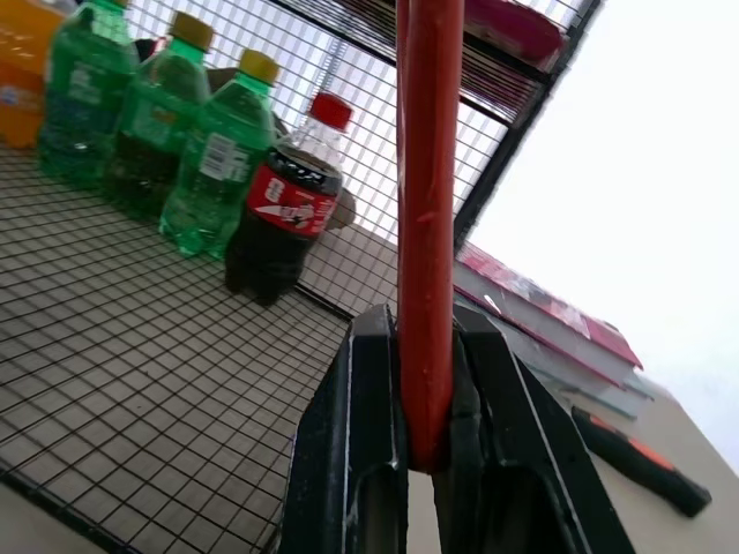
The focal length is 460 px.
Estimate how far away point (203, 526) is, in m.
0.17
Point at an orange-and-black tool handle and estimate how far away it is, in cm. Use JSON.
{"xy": [641, 463], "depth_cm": 38.9}
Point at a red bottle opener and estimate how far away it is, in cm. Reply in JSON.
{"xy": [427, 208], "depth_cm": 5.9}
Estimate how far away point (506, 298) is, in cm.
48.4
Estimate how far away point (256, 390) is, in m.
0.26
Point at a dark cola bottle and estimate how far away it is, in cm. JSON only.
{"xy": [283, 212], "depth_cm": 30.5}
